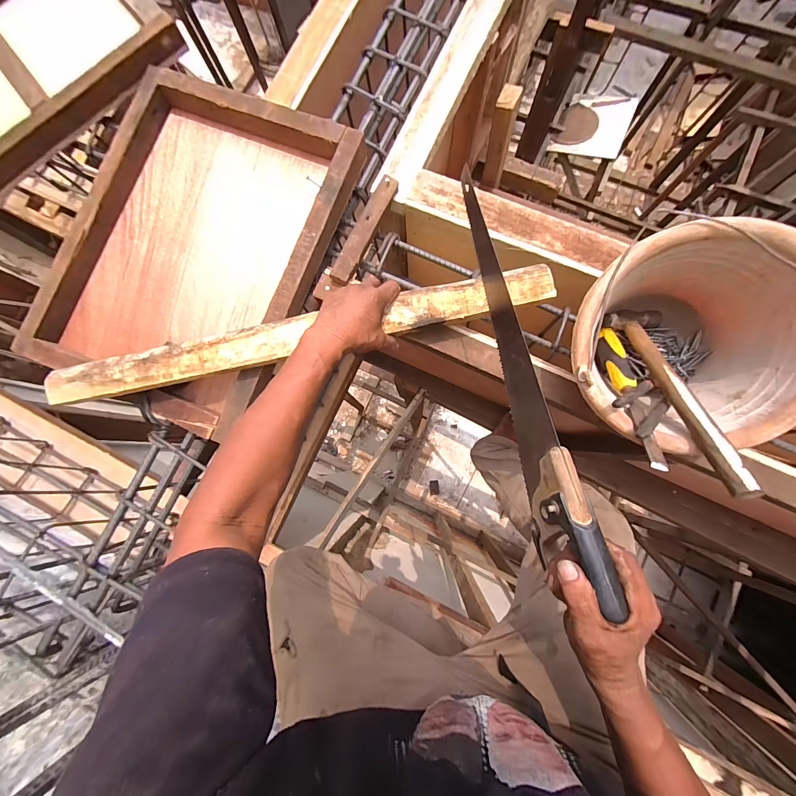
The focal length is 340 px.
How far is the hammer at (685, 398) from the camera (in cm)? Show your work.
Opposite edges: (624, 311), (734, 497)
Real span parallel to the image plane ~ 27.0 cm
Apparent span = sqrt((734 - 624)**2 + (497 - 311)**2) = 216 px
Depth = focal length * real span / apparent span = 340 * 27.0 / 216 = 42.5 cm
